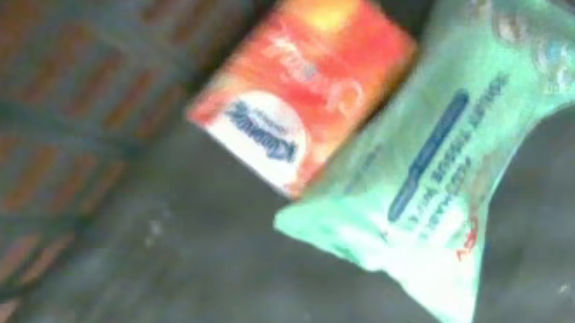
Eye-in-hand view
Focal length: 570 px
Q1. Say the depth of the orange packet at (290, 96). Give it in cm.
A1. Roughly 21.3 cm

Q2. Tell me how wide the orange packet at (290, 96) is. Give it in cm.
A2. Roughly 5.3 cm

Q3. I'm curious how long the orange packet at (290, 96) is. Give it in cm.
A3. Roughly 7.6 cm

